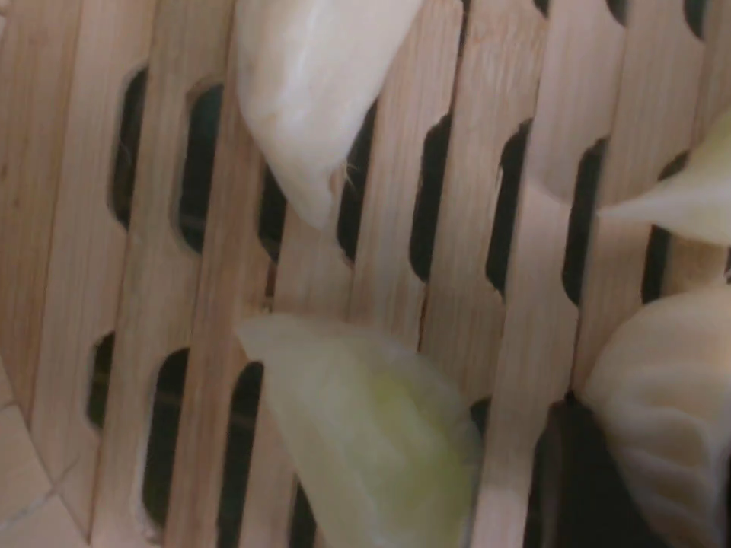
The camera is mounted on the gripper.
depth of pixel (364,120)
Reply in plain English.
Answer: Depth: 5.0 inches.
Depth to pixel (224,270), please. Reply in plain English.
Answer: That's 5.2 inches.
Tell me the distance from the viewpoint to pixel (700,307). Reply in plain English.
Answer: 4.3 inches from the camera.
For this image, determine the depth of pixel (333,97). Reply in plain English.
Answer: About 4.5 inches from the camera.
